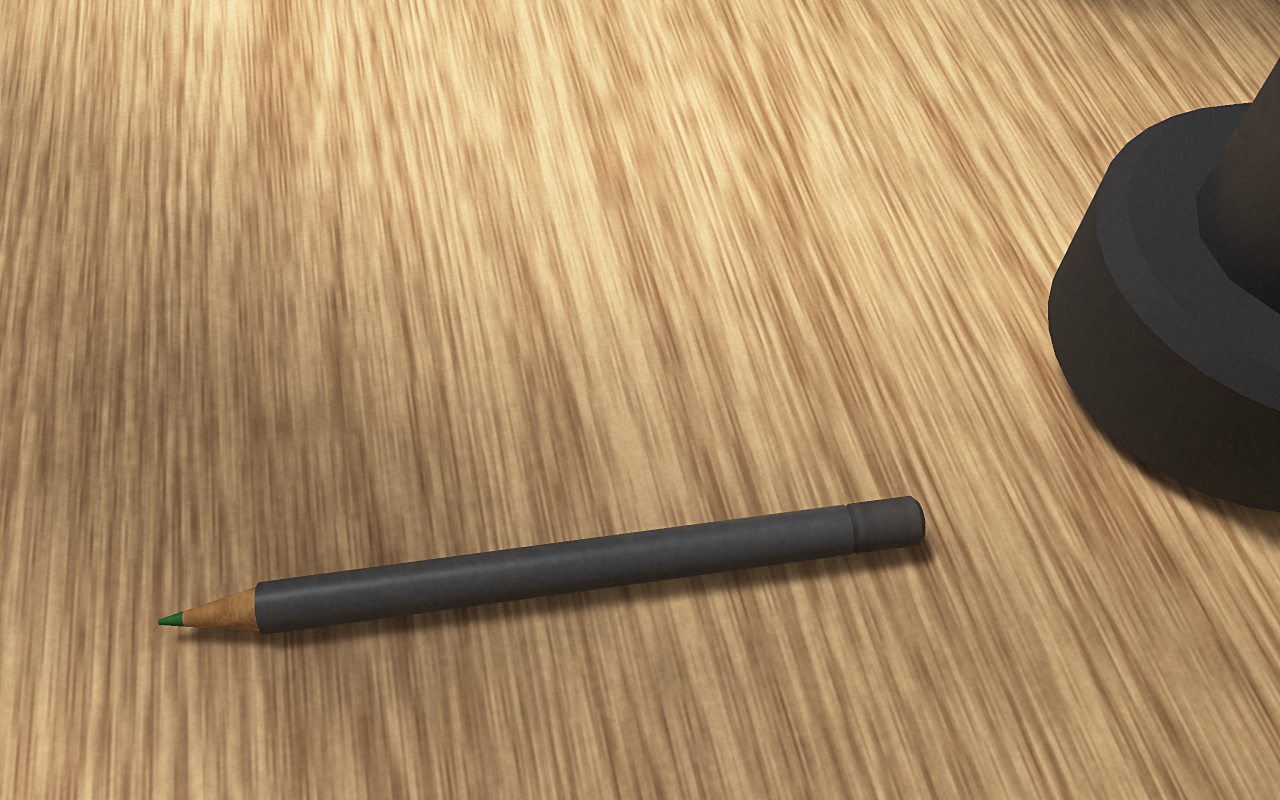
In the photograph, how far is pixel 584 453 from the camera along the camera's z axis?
0.665ft

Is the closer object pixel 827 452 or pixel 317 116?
pixel 827 452

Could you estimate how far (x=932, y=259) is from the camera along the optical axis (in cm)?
22.9

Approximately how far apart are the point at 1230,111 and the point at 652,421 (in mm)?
122

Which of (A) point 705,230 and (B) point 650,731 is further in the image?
(A) point 705,230

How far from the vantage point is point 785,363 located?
0.21m

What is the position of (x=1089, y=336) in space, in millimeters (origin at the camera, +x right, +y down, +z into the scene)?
(81, -11, 197)

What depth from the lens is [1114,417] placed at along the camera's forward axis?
0.649 ft

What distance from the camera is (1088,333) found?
19.7cm

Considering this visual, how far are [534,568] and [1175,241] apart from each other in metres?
0.12

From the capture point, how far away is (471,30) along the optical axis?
0.882 ft

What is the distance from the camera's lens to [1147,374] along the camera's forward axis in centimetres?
18.6

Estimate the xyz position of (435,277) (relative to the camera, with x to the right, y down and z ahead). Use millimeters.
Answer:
(-42, -25, 226)

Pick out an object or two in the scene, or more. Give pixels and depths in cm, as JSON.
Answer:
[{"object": "pen", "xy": [562, 567], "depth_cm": 18.1}]

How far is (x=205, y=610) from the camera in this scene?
0.18 m

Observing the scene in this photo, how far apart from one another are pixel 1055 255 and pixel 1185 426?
5.6cm

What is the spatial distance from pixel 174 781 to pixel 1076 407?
0.17m

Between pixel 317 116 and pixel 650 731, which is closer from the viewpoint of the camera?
pixel 650 731
